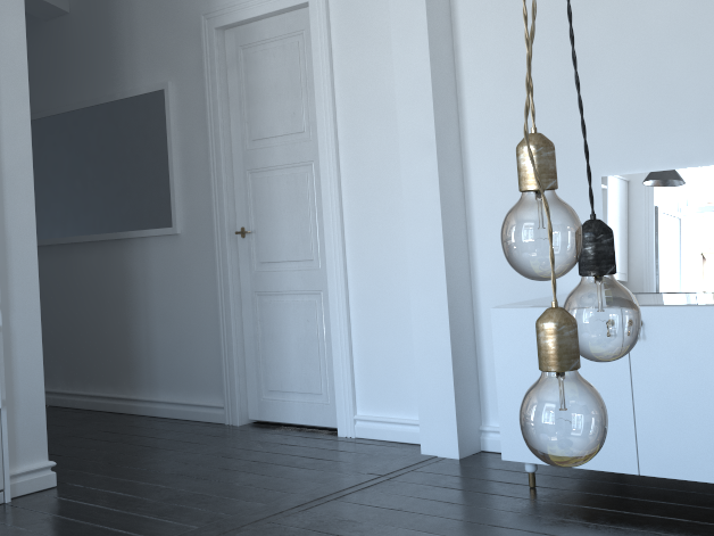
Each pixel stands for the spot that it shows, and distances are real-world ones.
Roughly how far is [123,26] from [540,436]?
6203 millimetres

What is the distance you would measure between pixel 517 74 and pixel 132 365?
3441 millimetres

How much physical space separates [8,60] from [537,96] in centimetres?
246

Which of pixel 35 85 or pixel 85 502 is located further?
pixel 35 85

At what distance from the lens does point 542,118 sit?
4.48 m

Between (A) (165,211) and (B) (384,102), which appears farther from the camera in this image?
(A) (165,211)

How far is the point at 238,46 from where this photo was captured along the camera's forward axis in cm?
589

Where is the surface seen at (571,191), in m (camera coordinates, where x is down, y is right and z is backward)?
(-0.34, 0.95, -4.42)

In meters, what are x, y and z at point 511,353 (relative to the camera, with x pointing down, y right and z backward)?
(0.34, 0.62, -4.03)

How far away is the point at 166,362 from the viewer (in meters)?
6.45

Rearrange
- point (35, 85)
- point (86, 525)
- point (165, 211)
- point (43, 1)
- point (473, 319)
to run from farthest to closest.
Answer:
point (35, 85)
point (43, 1)
point (165, 211)
point (473, 319)
point (86, 525)

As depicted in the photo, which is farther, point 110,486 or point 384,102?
point 384,102

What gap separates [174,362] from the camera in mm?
6400

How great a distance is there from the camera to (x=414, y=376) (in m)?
5.10

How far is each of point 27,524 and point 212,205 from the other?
7.70ft

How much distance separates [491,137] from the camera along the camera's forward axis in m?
4.67

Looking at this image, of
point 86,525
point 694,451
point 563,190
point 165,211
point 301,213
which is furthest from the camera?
point 165,211

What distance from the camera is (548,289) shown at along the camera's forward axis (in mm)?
4534

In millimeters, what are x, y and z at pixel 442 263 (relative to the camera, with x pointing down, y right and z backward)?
(-24, 401, -4674)

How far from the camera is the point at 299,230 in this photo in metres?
5.65

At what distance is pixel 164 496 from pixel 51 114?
3634 millimetres

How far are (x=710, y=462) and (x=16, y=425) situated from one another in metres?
3.01

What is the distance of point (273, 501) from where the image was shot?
4.23 metres
